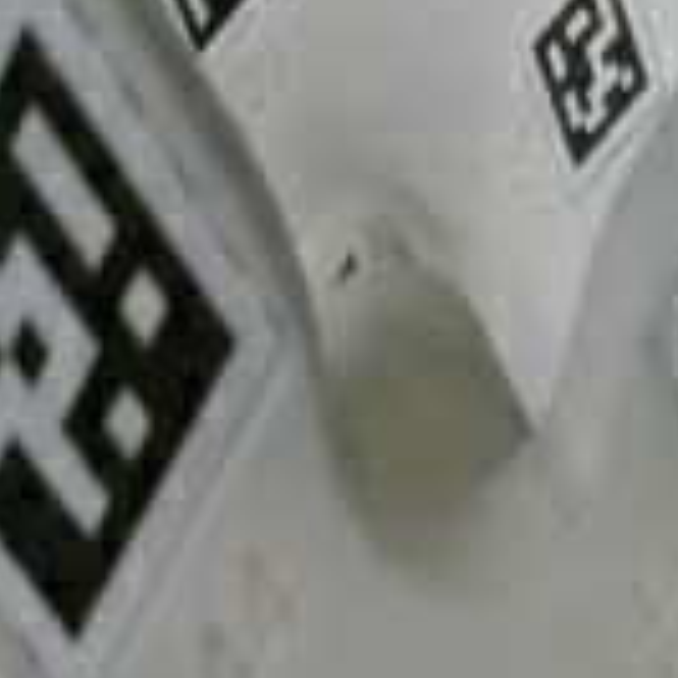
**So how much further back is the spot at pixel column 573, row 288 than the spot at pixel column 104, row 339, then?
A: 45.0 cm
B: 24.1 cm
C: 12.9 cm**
C

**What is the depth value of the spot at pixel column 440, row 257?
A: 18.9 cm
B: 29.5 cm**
A

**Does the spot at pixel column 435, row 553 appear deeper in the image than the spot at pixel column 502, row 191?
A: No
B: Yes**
A

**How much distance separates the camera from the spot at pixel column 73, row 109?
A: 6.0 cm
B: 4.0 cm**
A

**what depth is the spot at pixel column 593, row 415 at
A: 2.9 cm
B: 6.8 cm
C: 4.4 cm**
B

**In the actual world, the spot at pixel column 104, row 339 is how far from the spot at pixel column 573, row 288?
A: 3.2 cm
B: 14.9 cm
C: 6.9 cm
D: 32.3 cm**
B

